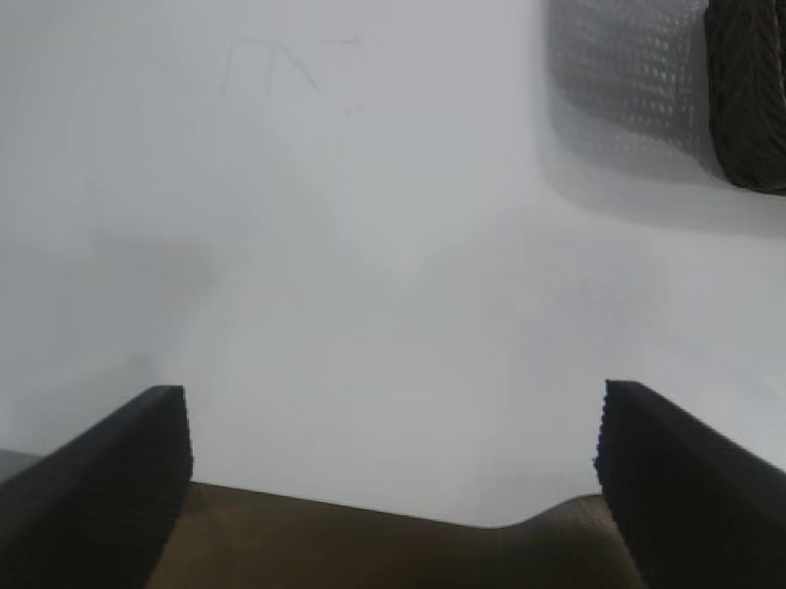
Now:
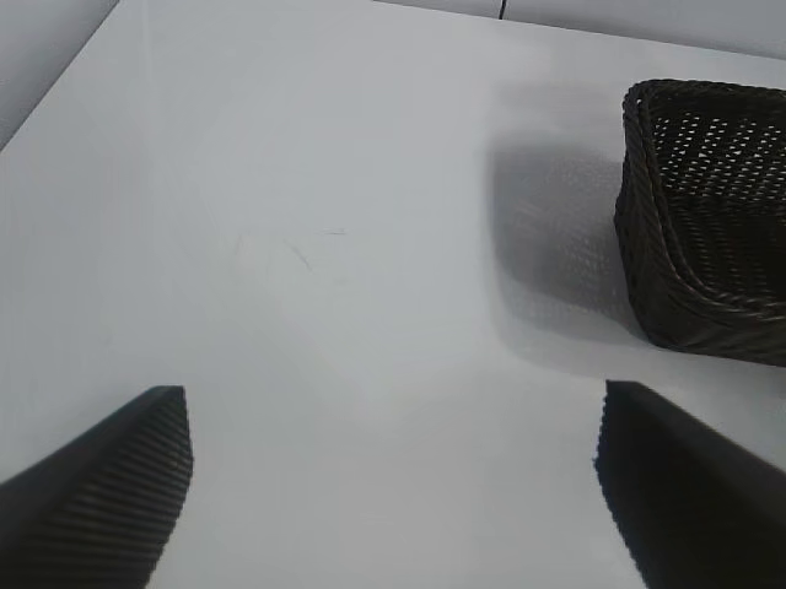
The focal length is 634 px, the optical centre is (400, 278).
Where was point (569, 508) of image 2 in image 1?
[611, 377]
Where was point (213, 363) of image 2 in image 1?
[212, 211]
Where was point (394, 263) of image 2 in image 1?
[423, 79]
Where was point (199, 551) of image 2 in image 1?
[213, 421]
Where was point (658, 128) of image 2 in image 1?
out of view
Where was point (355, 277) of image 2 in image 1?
[375, 100]
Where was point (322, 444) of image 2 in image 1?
[340, 306]
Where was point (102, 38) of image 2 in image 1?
out of view
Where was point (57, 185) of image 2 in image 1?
out of view
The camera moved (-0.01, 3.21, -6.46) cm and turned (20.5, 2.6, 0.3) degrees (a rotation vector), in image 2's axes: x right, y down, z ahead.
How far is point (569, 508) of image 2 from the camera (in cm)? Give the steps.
Same point in image 1: (611, 377)
Lens distortion: small
With the camera's turn undone = (611, 377) rotated by (-20.5, -2.6, -0.3) degrees = (606, 630)
Disparity in y = 630 − 508 = 122 px
Pixels from centre = 630 − 278 = 352 px
Depth = (focal length × move down − pixels from centre × move ahead) / disparity = (634 × 3.21 − 352 × (-6.46)) / 122 = (2035.14 − (-2273.92)) / 122 = 4309.06 / 122 = 35.3 cm
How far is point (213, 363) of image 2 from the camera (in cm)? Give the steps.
Same point in image 1: (212, 211)
Lens distortion: small
With the camera's turn undone = (212, 211) rotated by (-20.5, -2.6, -0.3) degrees = (175, 443)
Disparity in y = 443 − 363 = 80 px
Pixels from centre = 443 − 278 = 165 px
Depth = (focal length × move down − pixels from centre × move ahead) / disparity = (634 × 3.21 − 165 × (-6.46)) / 80 = (2035.14 − (-1065.9)) / 80 = 3101.04 / 80 = 38.8 cm
